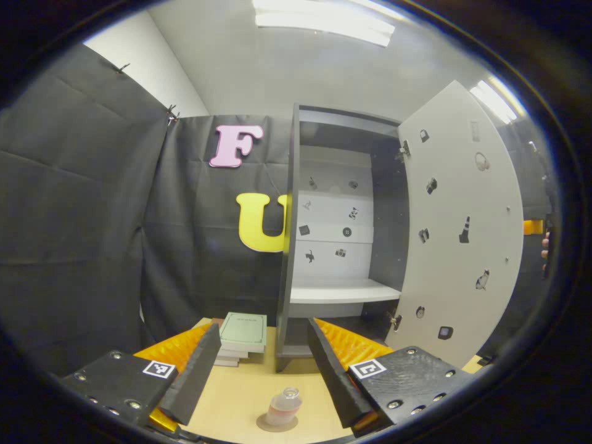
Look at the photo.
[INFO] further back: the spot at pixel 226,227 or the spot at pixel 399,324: The spot at pixel 226,227
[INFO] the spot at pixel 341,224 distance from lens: 853 mm
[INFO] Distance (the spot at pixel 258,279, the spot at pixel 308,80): 2669 mm
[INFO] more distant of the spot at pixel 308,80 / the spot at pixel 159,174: The spot at pixel 308,80
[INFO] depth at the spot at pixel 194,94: 1981 mm
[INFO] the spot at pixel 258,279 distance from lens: 950 mm
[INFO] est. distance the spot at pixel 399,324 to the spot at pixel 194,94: 3361 mm
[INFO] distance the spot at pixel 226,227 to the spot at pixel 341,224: 570 mm
